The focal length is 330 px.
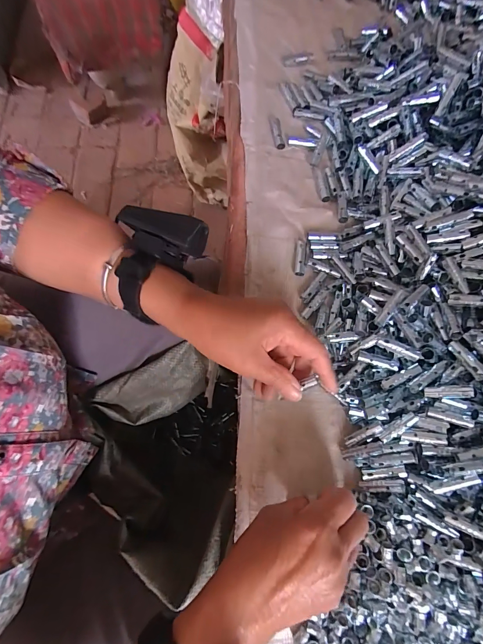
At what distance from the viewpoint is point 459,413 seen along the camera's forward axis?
0.929 feet

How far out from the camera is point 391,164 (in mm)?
376

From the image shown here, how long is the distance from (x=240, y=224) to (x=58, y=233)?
0.181m

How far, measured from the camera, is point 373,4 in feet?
1.567

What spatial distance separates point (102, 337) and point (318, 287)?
25.5cm

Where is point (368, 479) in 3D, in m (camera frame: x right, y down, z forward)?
(0.122, 0.151, 0.293)

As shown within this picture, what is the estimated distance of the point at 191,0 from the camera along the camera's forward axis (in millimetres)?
635

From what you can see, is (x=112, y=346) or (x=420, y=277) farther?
(x=112, y=346)

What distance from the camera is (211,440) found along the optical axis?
25.43 inches

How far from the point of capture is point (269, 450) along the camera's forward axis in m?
0.312

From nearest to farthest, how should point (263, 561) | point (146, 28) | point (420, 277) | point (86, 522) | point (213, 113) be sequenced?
point (263, 561) < point (420, 277) < point (86, 522) < point (213, 113) < point (146, 28)

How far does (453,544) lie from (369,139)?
423 mm

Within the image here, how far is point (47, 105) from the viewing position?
97.7cm

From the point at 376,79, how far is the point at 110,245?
0.361 meters

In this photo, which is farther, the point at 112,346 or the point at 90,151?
the point at 90,151

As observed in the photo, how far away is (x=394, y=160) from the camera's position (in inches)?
14.73

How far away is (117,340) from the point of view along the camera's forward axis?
396 mm

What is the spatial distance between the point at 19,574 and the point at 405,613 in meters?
0.302

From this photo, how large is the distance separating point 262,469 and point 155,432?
379 mm

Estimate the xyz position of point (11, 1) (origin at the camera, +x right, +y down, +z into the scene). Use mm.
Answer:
(-596, -834, 952)

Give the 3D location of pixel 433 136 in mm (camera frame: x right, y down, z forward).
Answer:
(220, -207, 368)

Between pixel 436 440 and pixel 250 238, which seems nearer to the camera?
pixel 436 440

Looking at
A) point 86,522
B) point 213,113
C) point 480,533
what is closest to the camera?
point 480,533
